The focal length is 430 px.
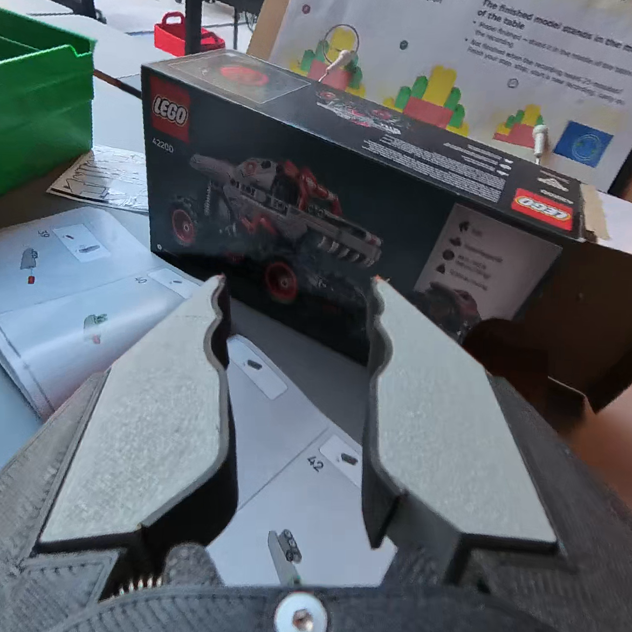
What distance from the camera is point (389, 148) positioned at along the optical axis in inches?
9.61

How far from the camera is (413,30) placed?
0.339 m

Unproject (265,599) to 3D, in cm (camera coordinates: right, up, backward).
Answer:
(-0.6, -3.4, -5.1)

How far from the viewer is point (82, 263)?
0.320 meters

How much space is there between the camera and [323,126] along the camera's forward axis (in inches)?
9.72

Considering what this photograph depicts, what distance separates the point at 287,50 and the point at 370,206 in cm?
20.9

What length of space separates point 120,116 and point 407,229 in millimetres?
443

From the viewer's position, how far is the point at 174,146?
278 millimetres

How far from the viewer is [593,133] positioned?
31.8 centimetres

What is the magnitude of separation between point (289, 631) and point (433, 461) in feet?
0.117

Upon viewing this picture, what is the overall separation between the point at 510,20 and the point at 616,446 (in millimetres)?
313

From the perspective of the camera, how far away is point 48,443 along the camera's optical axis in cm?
7.4

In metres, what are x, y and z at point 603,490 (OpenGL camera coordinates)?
(0.046, -0.028, -0.071)

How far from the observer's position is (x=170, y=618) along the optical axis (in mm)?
49

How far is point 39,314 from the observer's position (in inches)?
10.41

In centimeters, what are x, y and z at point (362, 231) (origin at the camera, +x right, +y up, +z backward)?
(2.5, 4.9, -25.3)
